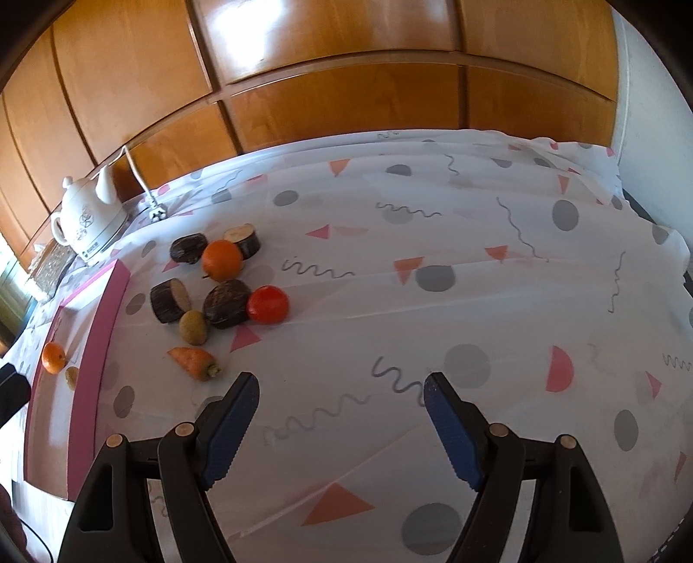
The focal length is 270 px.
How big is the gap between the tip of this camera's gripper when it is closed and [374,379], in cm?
3.4

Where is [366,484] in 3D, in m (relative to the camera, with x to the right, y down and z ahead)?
(0.014, 0.095, 0.114)

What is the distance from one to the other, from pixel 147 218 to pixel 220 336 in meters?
0.397

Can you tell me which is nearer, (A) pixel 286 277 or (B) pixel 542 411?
(B) pixel 542 411

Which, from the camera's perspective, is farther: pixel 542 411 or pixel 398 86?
pixel 398 86

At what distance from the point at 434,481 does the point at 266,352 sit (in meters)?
0.134

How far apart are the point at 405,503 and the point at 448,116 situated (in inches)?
19.03

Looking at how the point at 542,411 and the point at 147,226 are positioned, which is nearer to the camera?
the point at 542,411

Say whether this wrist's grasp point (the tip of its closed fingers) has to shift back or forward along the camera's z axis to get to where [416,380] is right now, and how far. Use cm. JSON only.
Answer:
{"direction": "forward", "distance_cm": 2.0}

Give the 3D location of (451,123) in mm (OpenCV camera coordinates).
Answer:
(183, -294, 337)

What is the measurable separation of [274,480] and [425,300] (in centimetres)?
15.4

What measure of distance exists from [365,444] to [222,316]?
0.133 meters

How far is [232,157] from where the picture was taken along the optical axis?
0.404 m

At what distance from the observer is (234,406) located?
0.282 feet

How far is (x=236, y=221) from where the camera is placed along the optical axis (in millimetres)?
297

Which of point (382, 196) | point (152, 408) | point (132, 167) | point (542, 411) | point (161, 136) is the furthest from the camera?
point (161, 136)

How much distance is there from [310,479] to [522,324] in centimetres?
16.8

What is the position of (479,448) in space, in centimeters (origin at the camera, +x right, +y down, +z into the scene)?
(4.1, 4.3, 6.2)

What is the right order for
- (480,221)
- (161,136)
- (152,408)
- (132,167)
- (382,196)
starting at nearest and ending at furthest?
(152,408), (480,221), (382,196), (132,167), (161,136)

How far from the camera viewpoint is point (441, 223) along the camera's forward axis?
23.6 cm

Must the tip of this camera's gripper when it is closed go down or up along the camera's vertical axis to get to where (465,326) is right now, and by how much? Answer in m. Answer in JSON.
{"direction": "up", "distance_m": 0.020}

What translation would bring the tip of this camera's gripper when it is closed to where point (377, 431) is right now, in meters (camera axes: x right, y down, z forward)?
(0.020, 0.035, 0.005)

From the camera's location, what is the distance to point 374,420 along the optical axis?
0.455 ft

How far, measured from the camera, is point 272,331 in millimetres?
189

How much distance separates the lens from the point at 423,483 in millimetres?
109

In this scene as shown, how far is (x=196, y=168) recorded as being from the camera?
16.34 inches

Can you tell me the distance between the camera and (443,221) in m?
0.238
